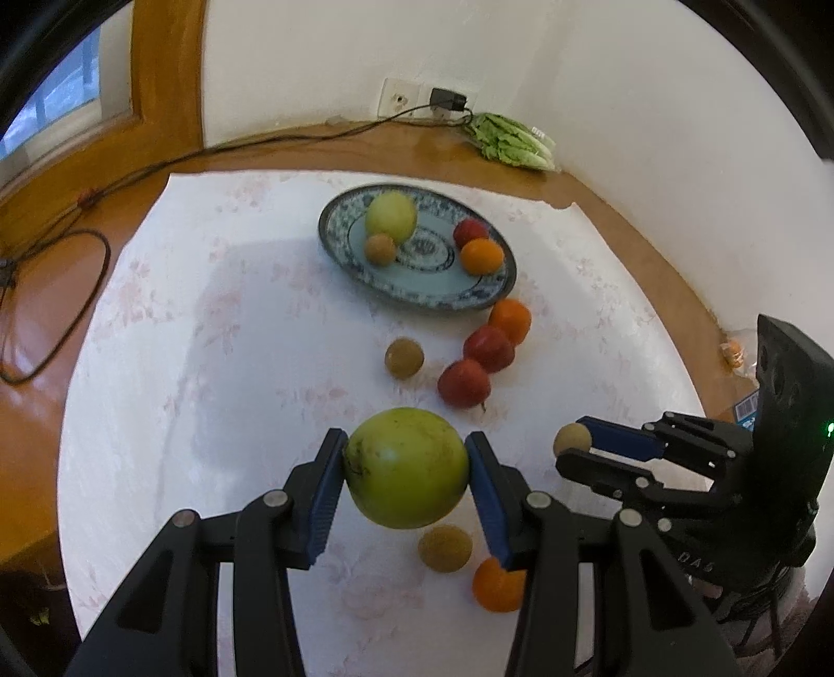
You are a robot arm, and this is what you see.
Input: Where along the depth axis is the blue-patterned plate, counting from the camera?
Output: Approximately 9.1 in.
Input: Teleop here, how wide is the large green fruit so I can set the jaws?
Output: Approximately 1.7 in.
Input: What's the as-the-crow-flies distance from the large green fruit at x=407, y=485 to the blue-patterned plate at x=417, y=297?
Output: Approximately 6.4 in.
